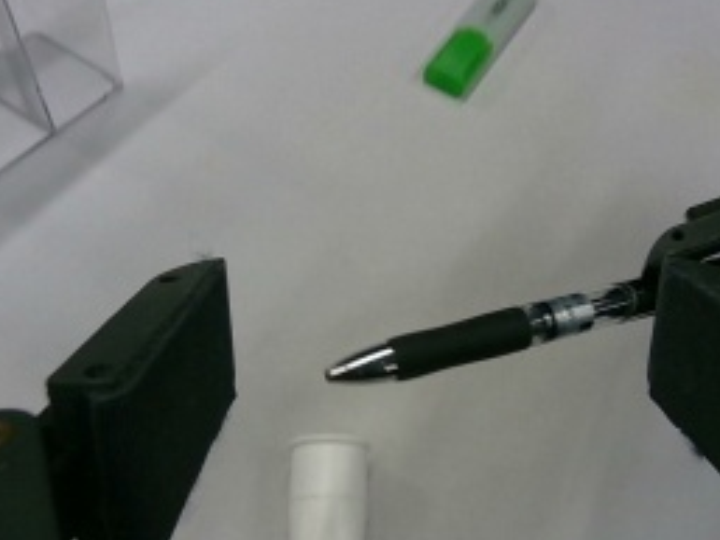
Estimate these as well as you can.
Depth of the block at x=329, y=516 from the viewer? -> Seen from the camera, the block at x=329, y=516 lies at a depth of 7.0 in.
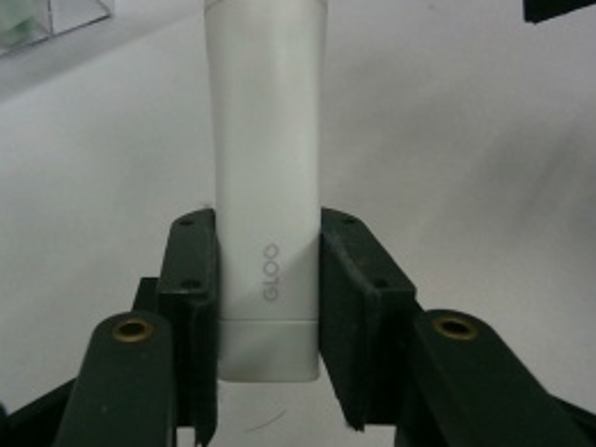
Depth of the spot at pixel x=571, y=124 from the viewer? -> Seen from the camera, the spot at pixel x=571, y=124 lies at a depth of 11.9 in.
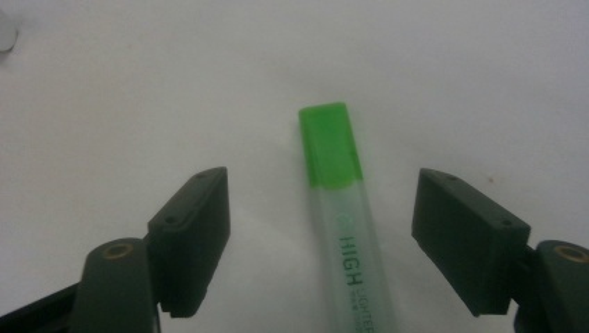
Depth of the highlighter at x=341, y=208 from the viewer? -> Seen from the camera, the highlighter at x=341, y=208 lies at a depth of 5.1 in.
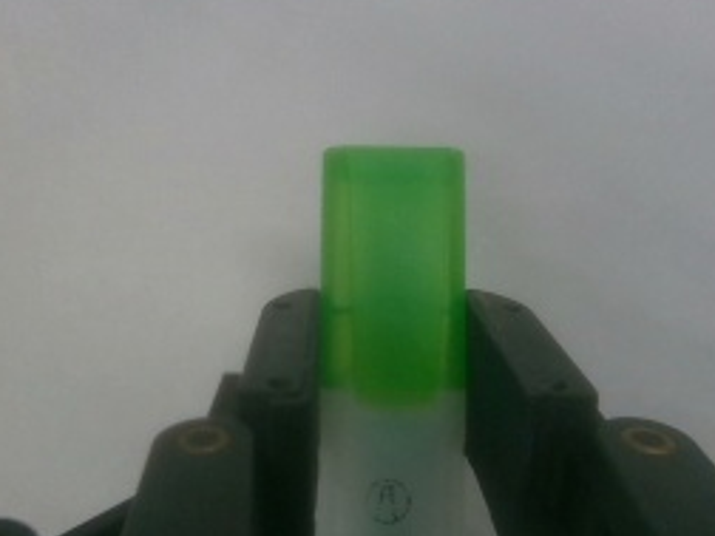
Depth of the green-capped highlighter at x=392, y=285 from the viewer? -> Seen from the camera, the green-capped highlighter at x=392, y=285 lies at a depth of 3.4 in.
